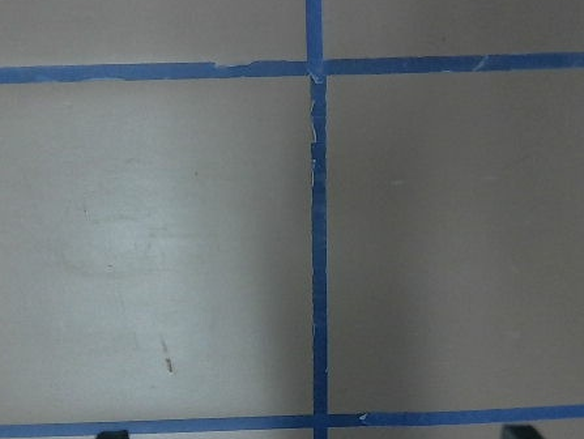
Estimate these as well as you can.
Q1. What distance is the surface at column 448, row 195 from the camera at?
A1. about 40.4 cm

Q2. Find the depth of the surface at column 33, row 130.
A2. about 38.0 cm

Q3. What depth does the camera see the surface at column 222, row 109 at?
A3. about 38.5 cm

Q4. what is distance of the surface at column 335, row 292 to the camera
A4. about 41.0 cm

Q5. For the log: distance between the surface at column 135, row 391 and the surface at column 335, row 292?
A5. about 15.4 cm

